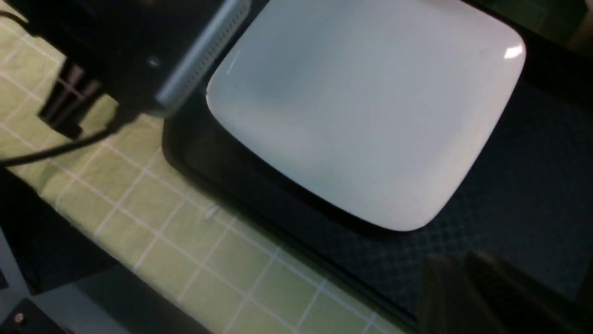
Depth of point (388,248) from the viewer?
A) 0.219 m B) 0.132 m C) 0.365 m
C

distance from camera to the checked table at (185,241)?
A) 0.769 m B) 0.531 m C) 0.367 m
C

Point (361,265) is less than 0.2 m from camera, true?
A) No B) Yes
A

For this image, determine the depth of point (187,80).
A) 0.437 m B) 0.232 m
B

